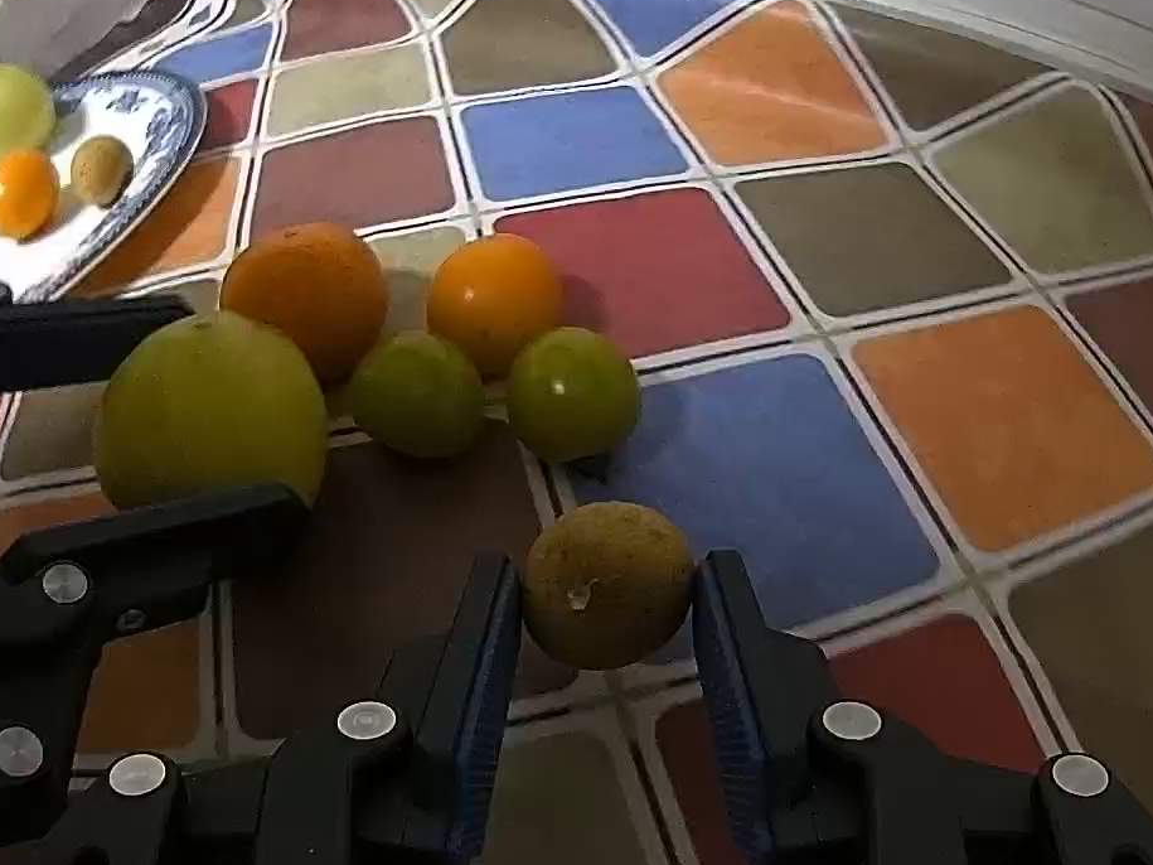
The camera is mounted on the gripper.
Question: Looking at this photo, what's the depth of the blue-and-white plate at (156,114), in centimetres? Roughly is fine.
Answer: approximately 28 cm

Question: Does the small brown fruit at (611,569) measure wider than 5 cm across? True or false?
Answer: false

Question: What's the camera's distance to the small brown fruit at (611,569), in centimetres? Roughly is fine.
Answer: approximately 11 cm

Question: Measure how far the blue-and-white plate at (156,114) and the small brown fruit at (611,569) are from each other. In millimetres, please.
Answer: approximately 289 mm

